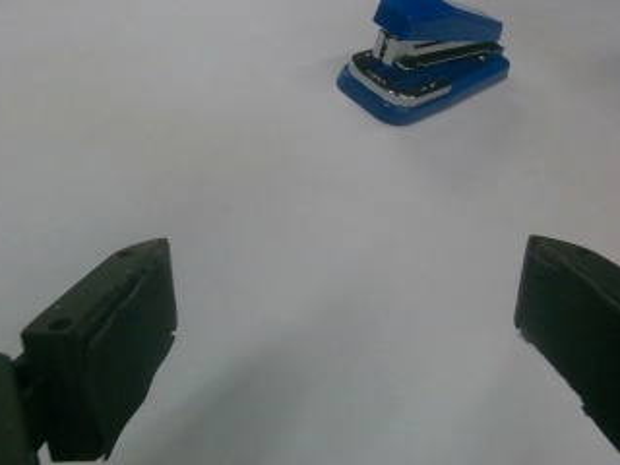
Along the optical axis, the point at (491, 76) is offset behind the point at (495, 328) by 12 cm.
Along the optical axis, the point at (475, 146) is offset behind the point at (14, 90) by 4 cm.
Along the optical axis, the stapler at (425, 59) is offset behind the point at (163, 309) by 16 cm.
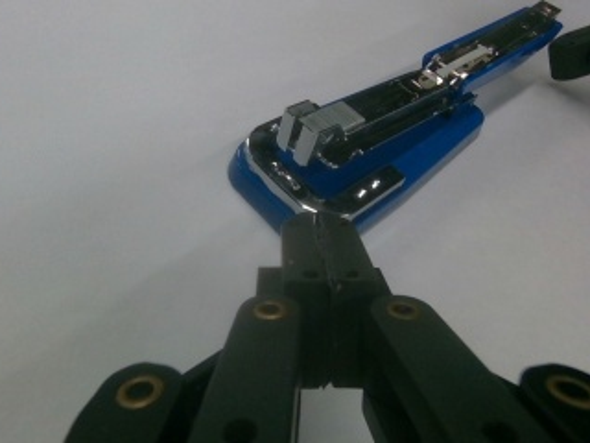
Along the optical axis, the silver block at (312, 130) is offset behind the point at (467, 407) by 8 cm.
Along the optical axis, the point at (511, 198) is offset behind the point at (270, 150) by 4 cm.
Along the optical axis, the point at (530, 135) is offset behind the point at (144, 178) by 7 cm.
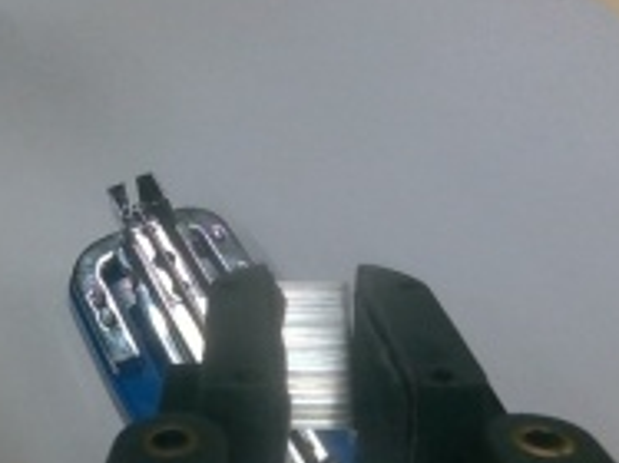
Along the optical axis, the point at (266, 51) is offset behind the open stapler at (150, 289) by 12 cm.
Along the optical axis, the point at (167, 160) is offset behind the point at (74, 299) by 5 cm.
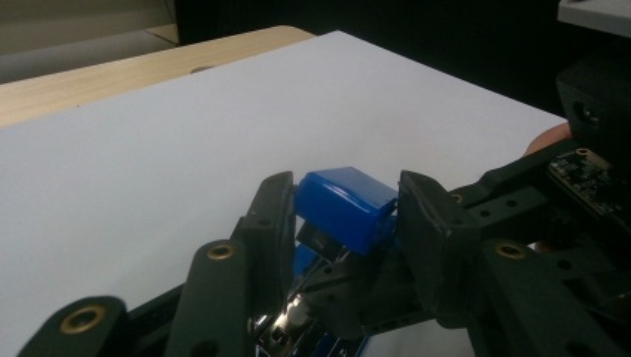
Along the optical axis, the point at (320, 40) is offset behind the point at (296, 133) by 18 cm.
